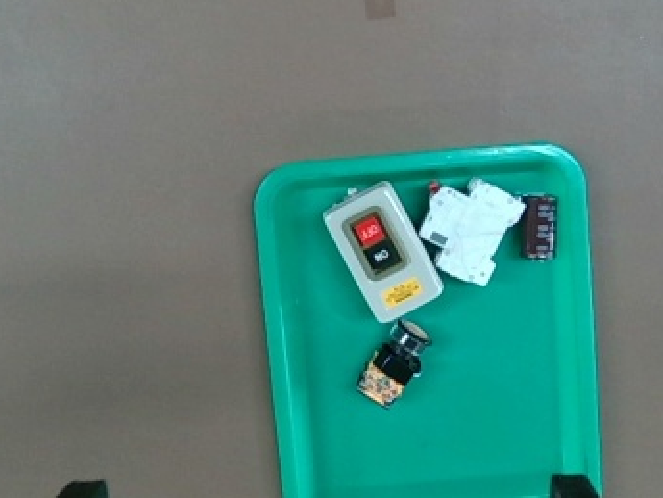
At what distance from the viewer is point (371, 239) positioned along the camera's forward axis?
566 mm

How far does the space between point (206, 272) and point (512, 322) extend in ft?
0.849

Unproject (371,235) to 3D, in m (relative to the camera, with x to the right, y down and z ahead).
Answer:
(0.031, -0.011, 0.566)

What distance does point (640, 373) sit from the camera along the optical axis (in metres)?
0.627

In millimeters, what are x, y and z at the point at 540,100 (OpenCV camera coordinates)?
(171, -121, 594)

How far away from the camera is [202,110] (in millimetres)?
609

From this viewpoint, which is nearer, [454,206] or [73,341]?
[454,206]

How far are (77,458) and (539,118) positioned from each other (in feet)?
1.593

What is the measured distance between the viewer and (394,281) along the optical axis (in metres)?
0.572

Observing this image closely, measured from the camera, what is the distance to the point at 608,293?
617mm

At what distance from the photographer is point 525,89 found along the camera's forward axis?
0.593 m

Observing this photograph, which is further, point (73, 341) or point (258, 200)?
point (73, 341)

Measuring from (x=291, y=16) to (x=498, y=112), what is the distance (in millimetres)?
185

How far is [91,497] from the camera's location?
14.8cm

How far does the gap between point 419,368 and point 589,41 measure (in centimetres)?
29.9

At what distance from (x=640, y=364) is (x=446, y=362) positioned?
167 millimetres

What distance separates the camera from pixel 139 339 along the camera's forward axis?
64.3 cm

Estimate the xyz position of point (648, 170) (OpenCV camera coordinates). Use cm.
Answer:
(26.3, -6.5, 59.9)

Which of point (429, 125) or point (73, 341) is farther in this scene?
point (73, 341)

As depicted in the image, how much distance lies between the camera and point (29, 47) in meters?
0.607

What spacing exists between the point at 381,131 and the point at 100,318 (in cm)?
28.2
